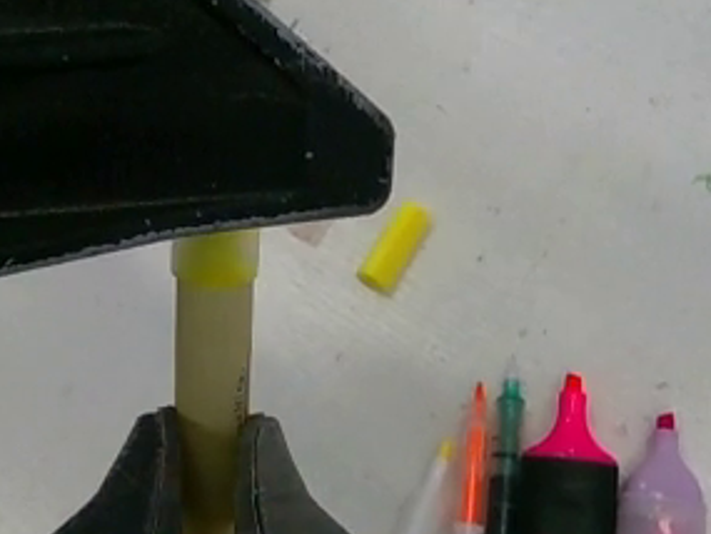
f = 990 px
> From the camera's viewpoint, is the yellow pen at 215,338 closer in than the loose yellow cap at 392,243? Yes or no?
yes
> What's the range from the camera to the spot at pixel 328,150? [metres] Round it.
0.12
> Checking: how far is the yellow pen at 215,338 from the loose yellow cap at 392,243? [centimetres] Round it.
21
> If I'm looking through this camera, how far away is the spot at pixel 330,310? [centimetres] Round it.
34
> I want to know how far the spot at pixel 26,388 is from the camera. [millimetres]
350
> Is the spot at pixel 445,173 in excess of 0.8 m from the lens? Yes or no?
no
